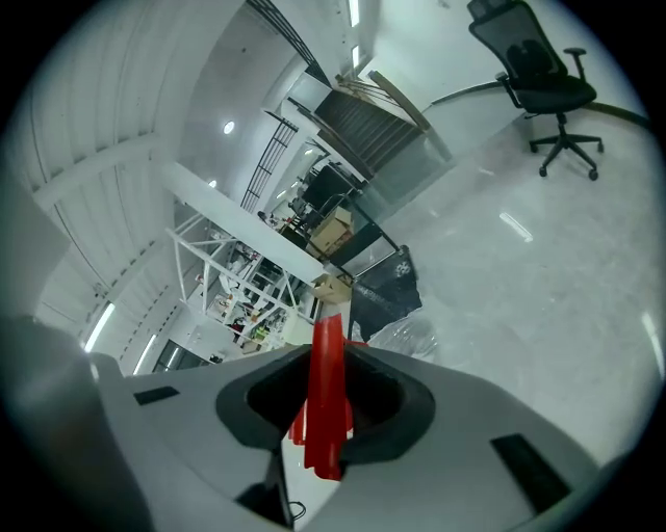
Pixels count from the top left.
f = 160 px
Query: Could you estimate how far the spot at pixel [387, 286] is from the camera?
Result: 108.7 centimeters.
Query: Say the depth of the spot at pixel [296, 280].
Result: 231.5 centimeters.
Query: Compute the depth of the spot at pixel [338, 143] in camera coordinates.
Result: 234.1 centimeters.
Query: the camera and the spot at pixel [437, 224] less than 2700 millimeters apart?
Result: Yep.
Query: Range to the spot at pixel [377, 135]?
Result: 255.2 centimeters.
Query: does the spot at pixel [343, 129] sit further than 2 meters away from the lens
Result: Yep.
